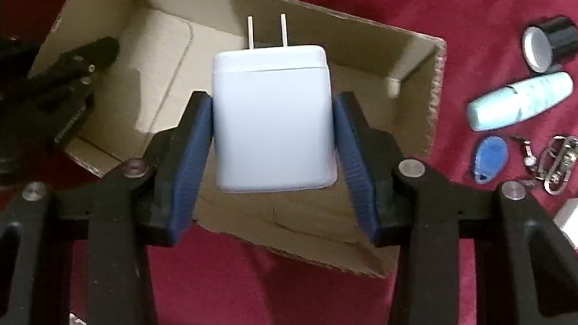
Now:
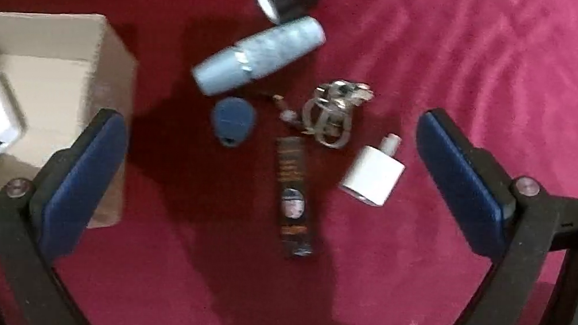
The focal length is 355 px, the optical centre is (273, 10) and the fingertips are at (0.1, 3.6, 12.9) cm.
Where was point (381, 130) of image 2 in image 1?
out of view
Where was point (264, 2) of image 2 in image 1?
[529, 46]
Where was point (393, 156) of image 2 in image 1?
out of view
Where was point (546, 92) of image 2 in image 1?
out of view
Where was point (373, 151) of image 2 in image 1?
out of view
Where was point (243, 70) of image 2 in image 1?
[516, 112]
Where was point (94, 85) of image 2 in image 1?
[432, 109]
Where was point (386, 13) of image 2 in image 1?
out of view
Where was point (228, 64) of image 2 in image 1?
[504, 103]
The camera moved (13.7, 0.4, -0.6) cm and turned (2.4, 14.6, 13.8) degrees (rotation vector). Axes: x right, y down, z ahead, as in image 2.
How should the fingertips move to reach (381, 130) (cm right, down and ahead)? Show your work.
Same point in image 1: out of view, so can't triangulate
Depth by eye ≈ 22.4 cm
Right of the camera ≈ 7.3 cm
Down from the camera ≈ 8.1 cm
From the fingertips = (right, down, depth) − fingertips = (7.3, 8.1, 22.4) − (0.1, 3.6, 12.9) = (7.2, 4.5, 9.5) cm
Would the fingertips close on that exact spot? no
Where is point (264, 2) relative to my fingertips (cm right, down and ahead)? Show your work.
Same point in image 1: (529, 46)
Lens distortion: too large to triangulate
Depth by eye ≈ 25.1 cm
Right of the camera = (x − centre x) × depth ÷ focal length = (264 − 273) × 25.1 ÷ 355 = -0.6 cm
Down from the camera = (y − centre y) × depth ÷ focal length = (2 − 10) × 25.1 ÷ 355 = -0.6 cm
From the fingertips = (right, down, depth) − fingertips = (-0.6, -0.6, 25.1) − (0.1, 3.6, 12.9) = (-0.7, -4.2, 12.2) cm
Would the fingertips close on that exact spot? no
